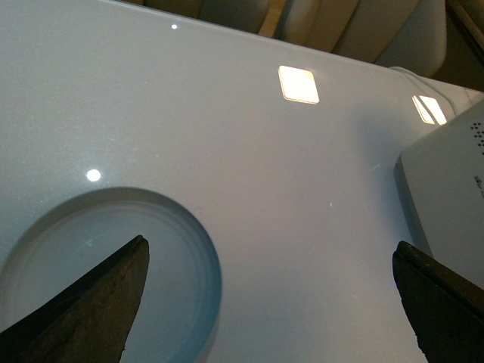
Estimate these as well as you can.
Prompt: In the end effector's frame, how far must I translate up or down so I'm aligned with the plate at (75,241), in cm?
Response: Down 13.0 centimetres.

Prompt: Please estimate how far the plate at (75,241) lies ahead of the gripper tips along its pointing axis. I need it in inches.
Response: 6.1 inches.

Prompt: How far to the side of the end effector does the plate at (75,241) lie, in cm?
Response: Left 17.6 centimetres.

